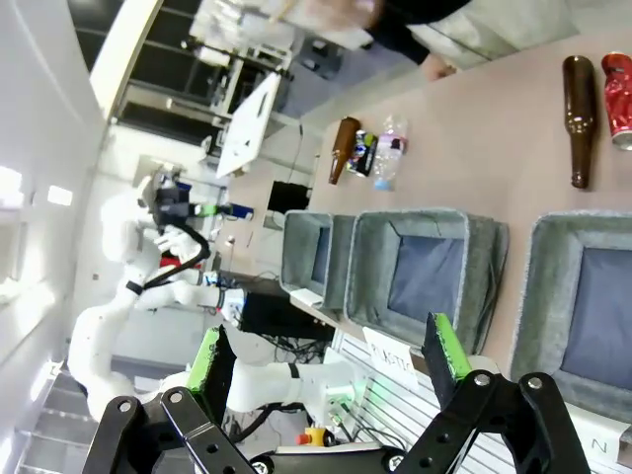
Question: What's the 3D distance the CAN basket at (543,287) to point (353,365) (metres)? Answer in a sentence.
Answer: The 3D distance between the CAN basket at (543,287) and point (353,365) comes to 0.69 metres.

Question: Quick one: depth of point (353,365) (metres)? Answer in a sentence.
Answer: Relative to the camera, point (353,365) sits at a depth of 0.99 metres.

Question: At what distance from the camera does point (116,113) appear (metres)? Answer in a sentence.
Answer: The distance between the lens and point (116,113) is 4.95 metres.

Question: How far away from the viewer does the CAN basket at (543,287) sit (metres)? Answer in a sentence.
Answer: Seen from the camera, the CAN basket at (543,287) lies at a depth of 0.39 metres.

Question: What's the depth of point (165,110) in this frame (metres)? Answer in a sentence.
Answer: By my estimate, point (165,110) is 5.38 metres from the camera.

Question: Give me the depth of point (90,39). Give it in metres. Answer in a sentence.
Answer: The depth of point (90,39) is 4.16 metres.

